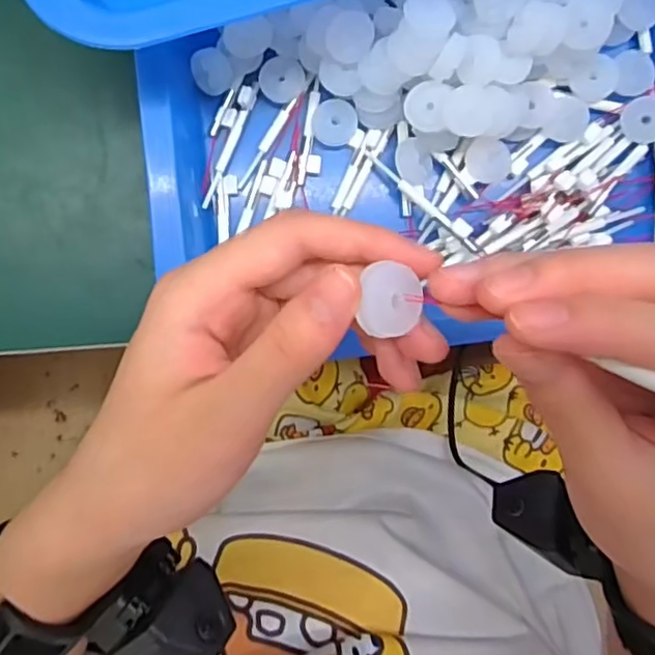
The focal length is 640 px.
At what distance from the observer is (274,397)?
7.14 inches

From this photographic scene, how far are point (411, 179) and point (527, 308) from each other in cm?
14.6

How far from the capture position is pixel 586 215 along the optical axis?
0.294m

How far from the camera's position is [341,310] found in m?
0.171

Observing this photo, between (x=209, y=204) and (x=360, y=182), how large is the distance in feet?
0.231

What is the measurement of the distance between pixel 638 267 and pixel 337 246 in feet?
0.254

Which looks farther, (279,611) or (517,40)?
(279,611)

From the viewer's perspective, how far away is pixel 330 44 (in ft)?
0.830

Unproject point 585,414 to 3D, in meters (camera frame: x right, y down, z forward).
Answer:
(0.066, 0.020, 0.174)

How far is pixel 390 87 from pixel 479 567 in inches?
13.69

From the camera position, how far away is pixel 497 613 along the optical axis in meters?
0.458

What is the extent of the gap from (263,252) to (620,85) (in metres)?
0.208

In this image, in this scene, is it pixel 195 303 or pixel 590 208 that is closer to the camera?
pixel 195 303

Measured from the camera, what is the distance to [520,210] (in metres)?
0.296

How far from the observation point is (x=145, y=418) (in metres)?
0.191

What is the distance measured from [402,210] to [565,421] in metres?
0.148

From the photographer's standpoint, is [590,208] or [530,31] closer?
[530,31]

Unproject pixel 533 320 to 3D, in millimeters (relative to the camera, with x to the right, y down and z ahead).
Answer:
(47, -3, 152)

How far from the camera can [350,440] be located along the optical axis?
1.622 ft

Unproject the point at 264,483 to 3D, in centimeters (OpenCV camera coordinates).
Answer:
(-4.5, 10.4, 47.2)

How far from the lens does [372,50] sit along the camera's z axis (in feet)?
0.851

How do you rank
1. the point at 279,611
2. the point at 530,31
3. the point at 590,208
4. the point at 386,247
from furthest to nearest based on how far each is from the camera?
the point at 279,611
the point at 590,208
the point at 530,31
the point at 386,247

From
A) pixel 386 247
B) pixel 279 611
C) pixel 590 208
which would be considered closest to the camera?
pixel 386 247
